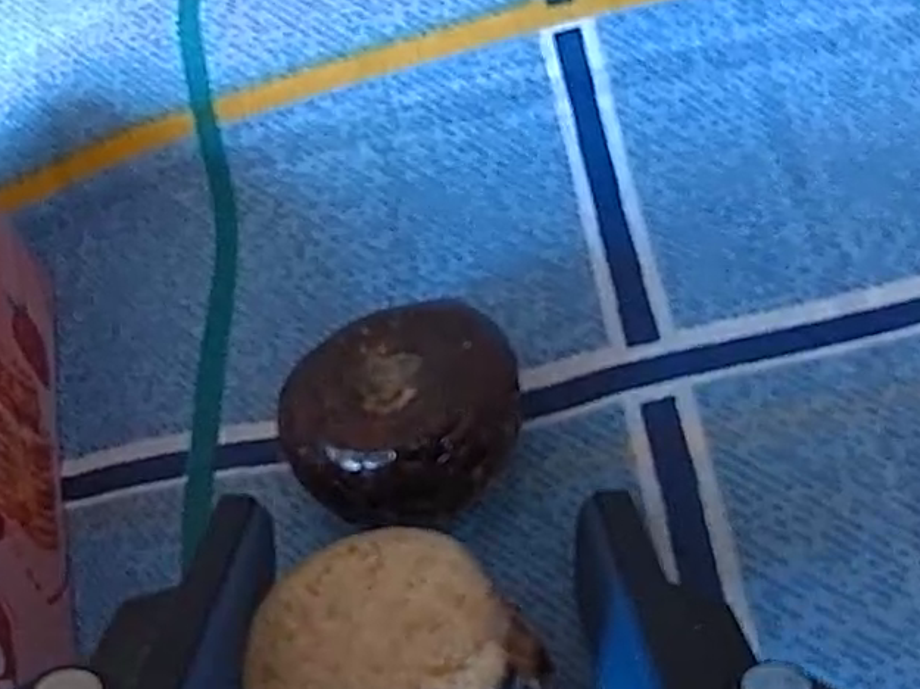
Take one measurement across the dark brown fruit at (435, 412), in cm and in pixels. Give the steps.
True span: about 3.6 cm
Opposite edges: (277, 412), (521, 412)
Apparent span = 521 - 277 = 244 px
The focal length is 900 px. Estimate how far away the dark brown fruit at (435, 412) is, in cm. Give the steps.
Depth = focal length * true span / apparent span = 900 * 3.6 / 244 = 13.3 cm
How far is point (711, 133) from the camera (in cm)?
16.7
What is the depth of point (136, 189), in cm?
19.3
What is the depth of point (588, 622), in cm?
10.6
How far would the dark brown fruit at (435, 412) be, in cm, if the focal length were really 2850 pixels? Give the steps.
Depth = focal length * true span / apparent span = 2850 * 3.6 / 244 = 42.0 cm
